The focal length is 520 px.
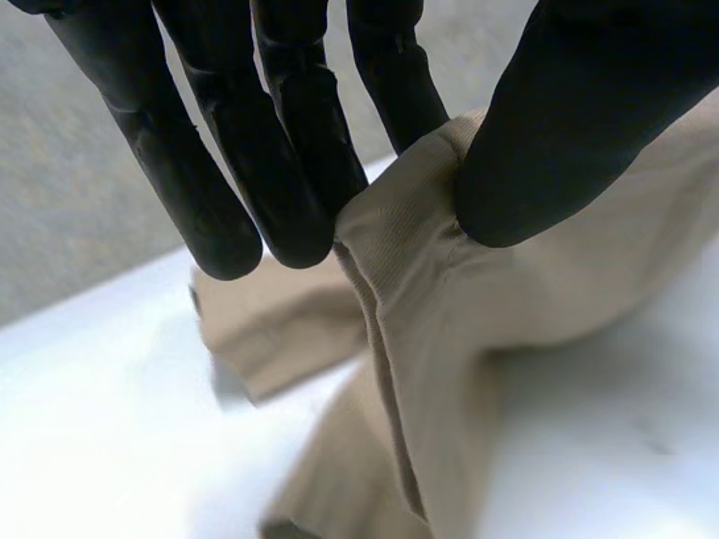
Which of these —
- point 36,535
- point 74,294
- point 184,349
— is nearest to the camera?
point 36,535

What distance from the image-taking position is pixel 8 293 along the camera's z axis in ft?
2.304

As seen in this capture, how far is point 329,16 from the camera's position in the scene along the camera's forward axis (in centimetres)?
78.7

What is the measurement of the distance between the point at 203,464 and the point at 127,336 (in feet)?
0.792

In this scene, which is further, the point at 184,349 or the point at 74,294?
the point at 74,294

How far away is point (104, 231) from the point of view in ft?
2.409

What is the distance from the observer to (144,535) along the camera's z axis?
0.360 meters

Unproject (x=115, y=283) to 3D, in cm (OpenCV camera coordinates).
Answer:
(-34.3, 2.0, 72.8)

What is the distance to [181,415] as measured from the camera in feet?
1.495

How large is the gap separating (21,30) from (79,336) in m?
0.383

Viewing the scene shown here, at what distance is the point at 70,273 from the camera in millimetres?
729

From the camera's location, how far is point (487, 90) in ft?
3.117

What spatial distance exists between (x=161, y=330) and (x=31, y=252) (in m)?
0.270

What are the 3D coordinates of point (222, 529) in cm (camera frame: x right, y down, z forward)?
(-9.4, 17.8, 35.4)

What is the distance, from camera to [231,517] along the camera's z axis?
360mm

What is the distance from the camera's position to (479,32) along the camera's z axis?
0.910 metres

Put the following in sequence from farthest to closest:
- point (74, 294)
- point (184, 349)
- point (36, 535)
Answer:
1. point (74, 294)
2. point (184, 349)
3. point (36, 535)

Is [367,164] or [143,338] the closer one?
[143,338]

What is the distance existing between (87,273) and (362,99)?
0.496 meters

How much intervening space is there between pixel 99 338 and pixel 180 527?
313 millimetres

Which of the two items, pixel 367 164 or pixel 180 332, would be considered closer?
pixel 180 332

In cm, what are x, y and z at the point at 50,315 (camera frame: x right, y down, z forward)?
(-41.4, 6.2, 69.4)

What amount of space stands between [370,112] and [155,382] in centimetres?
55.9
